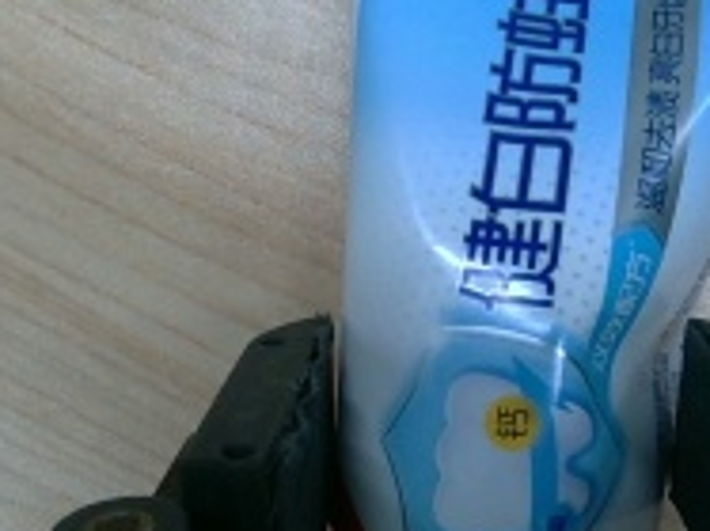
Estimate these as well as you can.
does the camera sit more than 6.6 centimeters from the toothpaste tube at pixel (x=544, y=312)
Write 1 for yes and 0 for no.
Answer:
1
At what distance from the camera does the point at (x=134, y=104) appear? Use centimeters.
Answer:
Depth: 11.7 centimeters.
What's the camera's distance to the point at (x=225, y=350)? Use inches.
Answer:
Somewhere near 4.6 inches.
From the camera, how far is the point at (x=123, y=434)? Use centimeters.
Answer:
Its depth is about 11.7 centimeters.
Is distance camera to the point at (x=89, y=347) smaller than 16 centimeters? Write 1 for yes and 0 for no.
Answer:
1
